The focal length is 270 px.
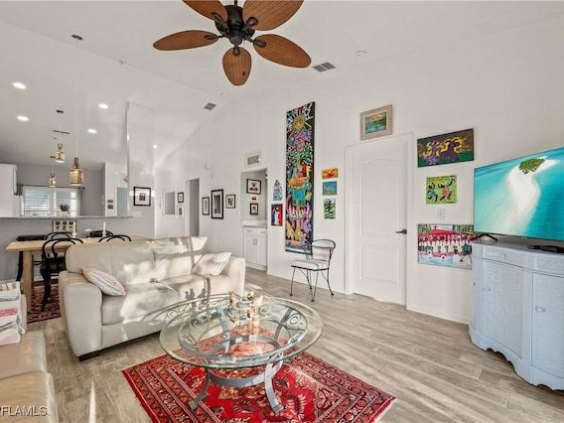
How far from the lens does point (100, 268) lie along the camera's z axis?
2.72m

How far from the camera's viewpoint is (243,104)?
18.5 feet

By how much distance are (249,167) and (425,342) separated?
422 centimetres

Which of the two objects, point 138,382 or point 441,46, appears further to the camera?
point 441,46

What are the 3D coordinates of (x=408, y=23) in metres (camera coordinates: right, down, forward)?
(1.33, -1.96, 2.70)

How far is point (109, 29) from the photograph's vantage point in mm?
3204

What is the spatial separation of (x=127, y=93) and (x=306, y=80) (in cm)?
320

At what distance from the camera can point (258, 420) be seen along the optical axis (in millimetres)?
1493

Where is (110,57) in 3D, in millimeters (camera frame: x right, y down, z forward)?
(-2393, -2167, 3862)

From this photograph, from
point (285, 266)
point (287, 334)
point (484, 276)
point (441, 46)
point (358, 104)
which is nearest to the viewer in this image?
point (287, 334)

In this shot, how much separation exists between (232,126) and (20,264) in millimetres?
4271

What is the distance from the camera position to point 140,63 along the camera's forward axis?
3980 mm

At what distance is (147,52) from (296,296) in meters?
3.92

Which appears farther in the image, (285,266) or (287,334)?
(285,266)

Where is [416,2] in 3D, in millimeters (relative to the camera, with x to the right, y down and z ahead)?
(1264, -1957, 2419)

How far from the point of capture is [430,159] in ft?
9.95

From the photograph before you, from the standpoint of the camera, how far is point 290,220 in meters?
4.67

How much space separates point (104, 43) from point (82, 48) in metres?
0.44

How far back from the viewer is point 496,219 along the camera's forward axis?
7.41ft

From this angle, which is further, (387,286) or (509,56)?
(387,286)

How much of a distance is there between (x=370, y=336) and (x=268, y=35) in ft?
9.23

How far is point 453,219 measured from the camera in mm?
2877

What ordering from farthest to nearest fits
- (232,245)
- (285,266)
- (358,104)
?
(232,245), (285,266), (358,104)
